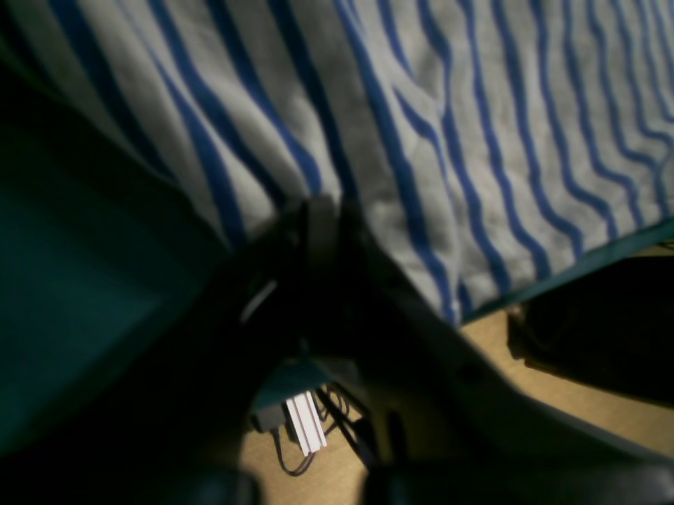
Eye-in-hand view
| deeper object, point (510, 142) vs point (123, 345) | point (510, 142) |
| point (88, 85) depth (from camera) | 4.0 in |
| sensor-to-point (4, 281) distance | 4.2 in |
